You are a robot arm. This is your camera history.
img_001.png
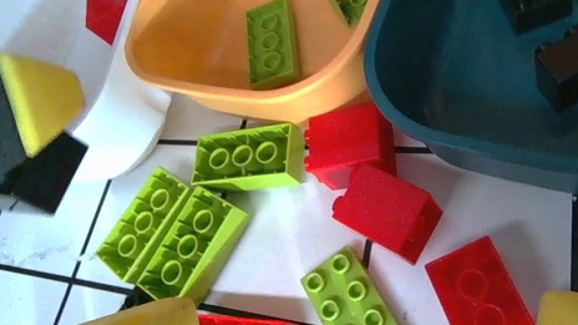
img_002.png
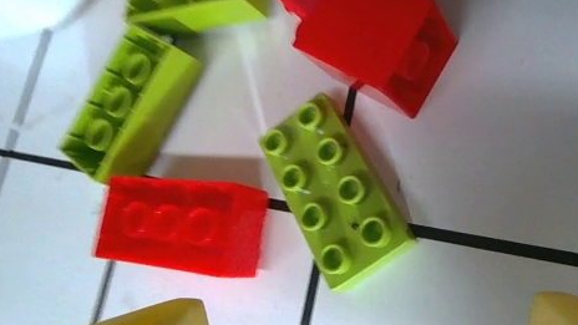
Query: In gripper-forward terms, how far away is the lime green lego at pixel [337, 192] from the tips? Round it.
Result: The lime green lego at pixel [337, 192] is 7 cm ahead.
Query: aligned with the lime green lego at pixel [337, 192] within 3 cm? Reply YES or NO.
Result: YES
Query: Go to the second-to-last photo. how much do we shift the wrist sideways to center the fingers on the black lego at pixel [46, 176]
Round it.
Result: Roughly 12 cm to the left.
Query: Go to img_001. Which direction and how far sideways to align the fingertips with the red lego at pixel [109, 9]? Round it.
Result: Roughly 19 cm to the left.
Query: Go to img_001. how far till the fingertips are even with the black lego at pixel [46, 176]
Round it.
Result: 10 cm forward.
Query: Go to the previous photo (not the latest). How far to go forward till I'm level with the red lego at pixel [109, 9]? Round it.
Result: 30 cm more.
